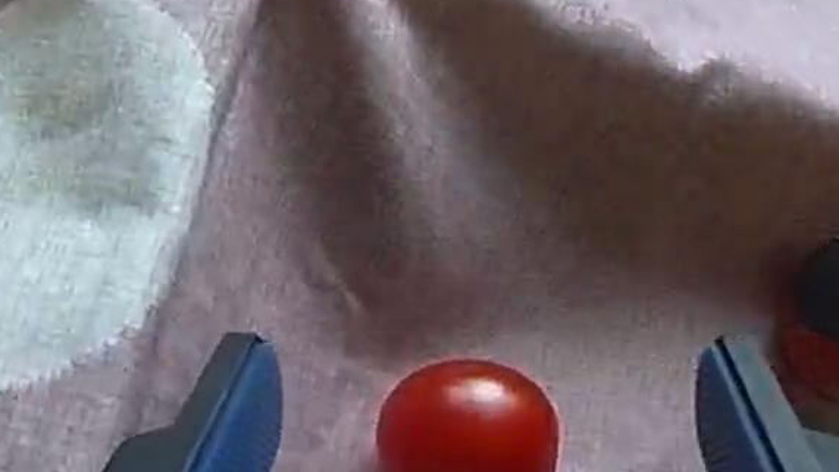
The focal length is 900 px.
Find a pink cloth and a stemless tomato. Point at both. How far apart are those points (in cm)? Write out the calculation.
Pink cloth: pixel (351, 80), depth ≈ 14.8 cm
Stemless tomato: pixel (467, 443), depth ≈ 12.6 cm
Gap across the image ≈ 5.7 cm
Depth gap = 14.8 - 12.6 = 2.2 cm
Distance = √(gap across the image² + depth gap²) = √(5.7² + 2.2²) = 6.1 cm
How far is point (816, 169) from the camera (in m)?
0.181
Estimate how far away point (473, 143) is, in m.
0.161
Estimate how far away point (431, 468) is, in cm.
12.5
